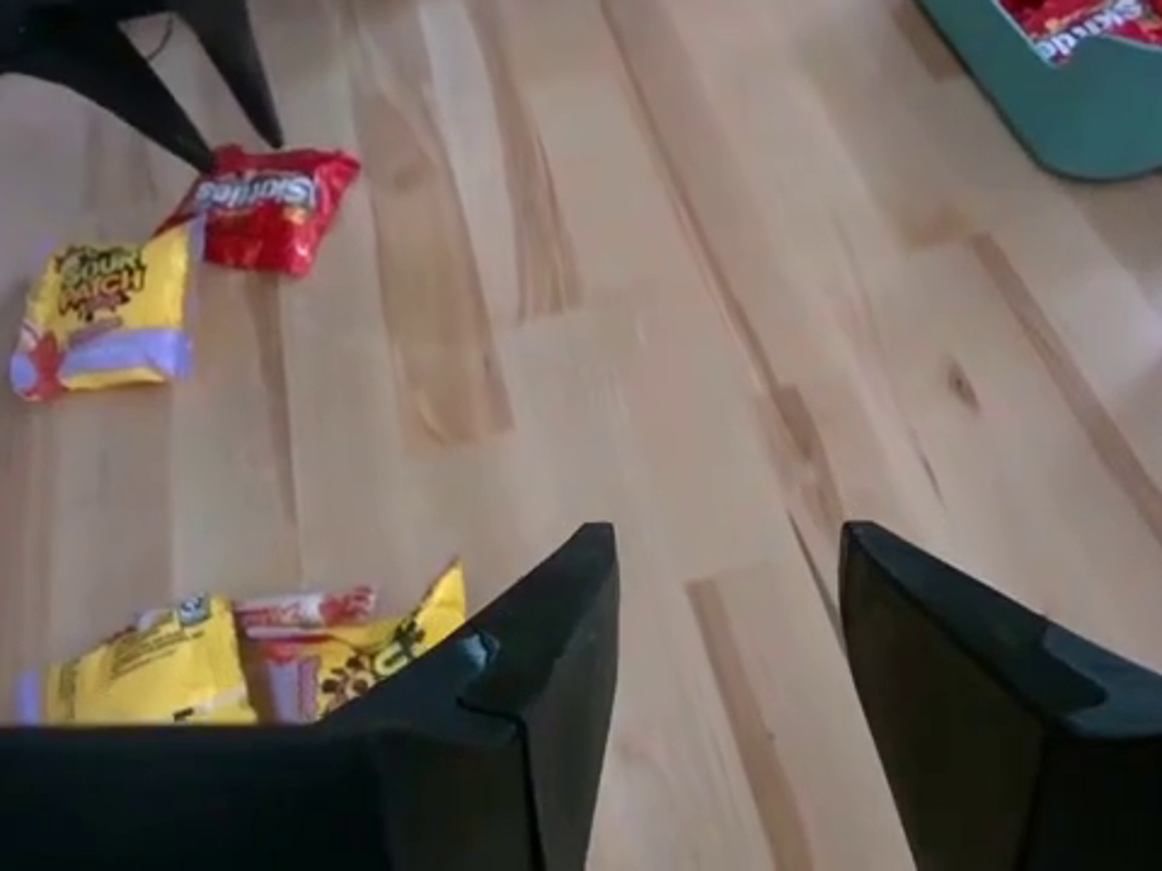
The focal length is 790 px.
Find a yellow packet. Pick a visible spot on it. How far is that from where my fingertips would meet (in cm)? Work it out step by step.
Where the fingertips would meet: at (749, 567), depth ≈ 10.9 cm
Yellow packet: at (330, 666), depth ≈ 24.5 cm
Ahead = object depth - fingertip depth = 24.5 - 10.9 = 13.6 cm
Right of the fingertips ≈ -11.7 cm
Down from the fingertips ≈ 5.4 cm
Straight-line distance = √(ahead² + right² + down²) = √(13.6² + (-11.7)² + 5.4²) = 18.7 cm
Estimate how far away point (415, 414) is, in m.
0.313
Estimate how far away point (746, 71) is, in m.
0.400
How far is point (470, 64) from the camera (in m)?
0.412
